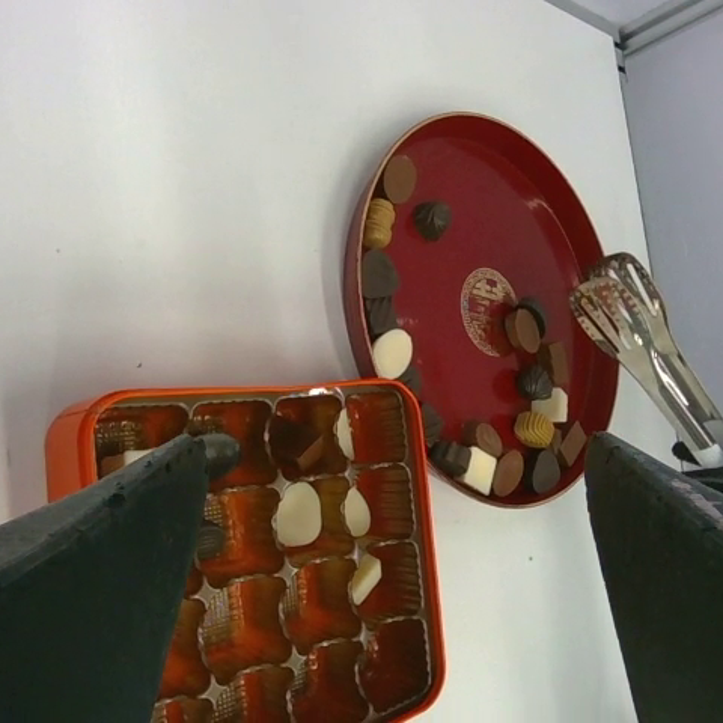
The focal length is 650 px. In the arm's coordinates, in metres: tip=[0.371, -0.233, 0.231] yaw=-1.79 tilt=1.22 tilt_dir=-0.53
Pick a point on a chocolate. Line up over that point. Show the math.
Chocolate: pixel (433, 214)
Going straight down, the gripper lands at: (98, 481)
Error right in the picture ~ 0.201 m
Error up in the picture ~ 0.191 m
Picture right, in the arm's axes = (cos(yaw), sin(yaw)) = (cos(-1.79), sin(-1.79)) = (-0.217, -0.976)
Picture up, in the arm's axes = (-sin(yaw), cos(yaw)) = (0.976, -0.217)
Move = error right * picture right + error up * picture up = 0.201 * (-0.217, -0.976) + 0.191 * (0.976, -0.217) = (0.143, -0.238) m
Target = tip + move = (0.371, -0.233) + (0.143, -0.238) = (0.514, -0.471) m
Length of the move = sqrt(0.143**2 + (-0.238)**2) = 0.278 m
Lined up before the move (within 0.02 m)? 0.278 >= 0.02, so no
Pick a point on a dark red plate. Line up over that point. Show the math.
Dark red plate: pixel (517, 249)
Going straight down, the gripper lands at: (98, 481)
Error right in the picture ~ 0.315 m
Error up in the picture ~ 0.201 m
Picture right, in the arm's axes = (cos(yaw), sin(yaw)) = (cos(-1.79), sin(-1.79)) = (-0.217, -0.976)
Picture up, in the arm's axes = (-sin(yaw), cos(yaw)) = (0.976, -0.217)
Move = error right * picture right + error up * picture up = 0.315 * (-0.217, -0.976) + 0.201 * (0.976, -0.217) = (0.128, -0.351) m
Target = tip + move = (0.371, -0.233) + (0.128, -0.351) = (0.499, -0.584) m
Length of the move = sqrt(0.128**2 + (-0.351)**2) = 0.374 m
Lined up before the move (within 0.02 m)? 0.374 >= 0.02, so no
